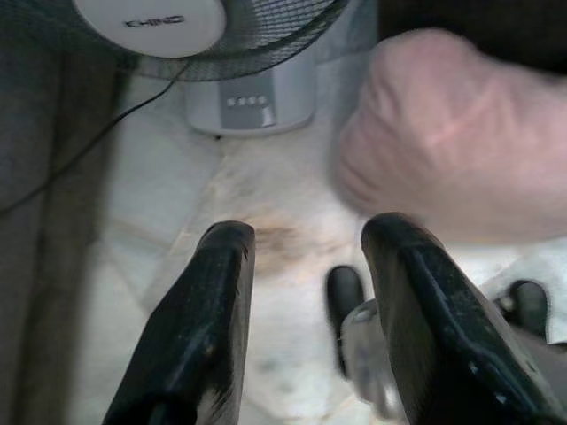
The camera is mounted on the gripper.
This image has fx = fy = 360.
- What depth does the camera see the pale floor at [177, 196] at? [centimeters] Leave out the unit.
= 68.4
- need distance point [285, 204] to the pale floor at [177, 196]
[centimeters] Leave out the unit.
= 20.7
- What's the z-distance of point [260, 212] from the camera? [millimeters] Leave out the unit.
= 661
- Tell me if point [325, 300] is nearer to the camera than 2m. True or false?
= true
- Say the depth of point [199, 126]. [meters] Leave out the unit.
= 0.649
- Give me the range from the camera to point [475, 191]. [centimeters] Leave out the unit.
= 39.1
